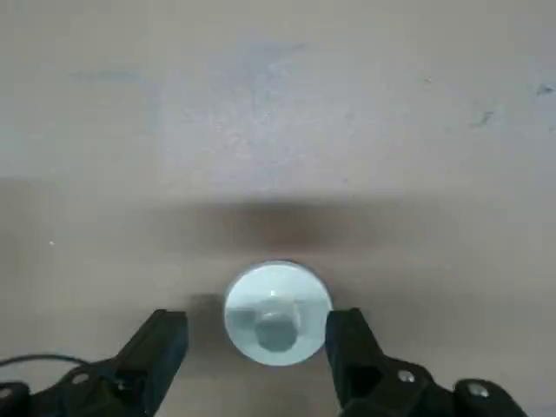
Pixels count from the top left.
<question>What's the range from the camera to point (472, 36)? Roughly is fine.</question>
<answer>about 17 centimeters</answer>
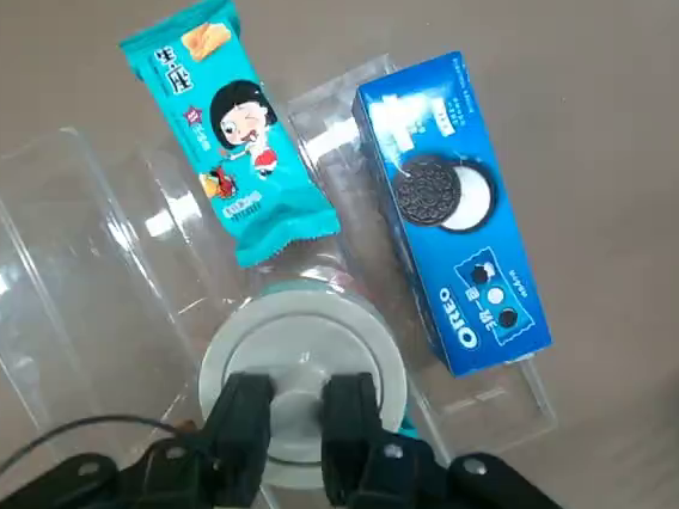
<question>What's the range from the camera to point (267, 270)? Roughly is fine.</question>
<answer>about 34 centimeters</answer>
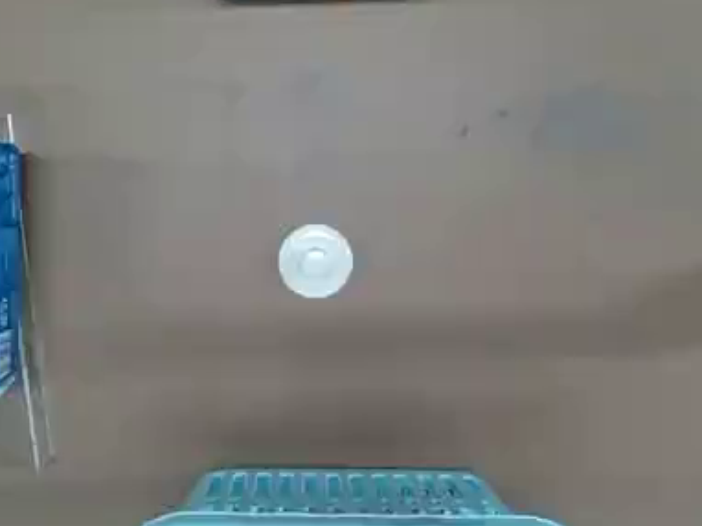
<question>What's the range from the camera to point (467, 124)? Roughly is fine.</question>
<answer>about 58 centimeters</answer>
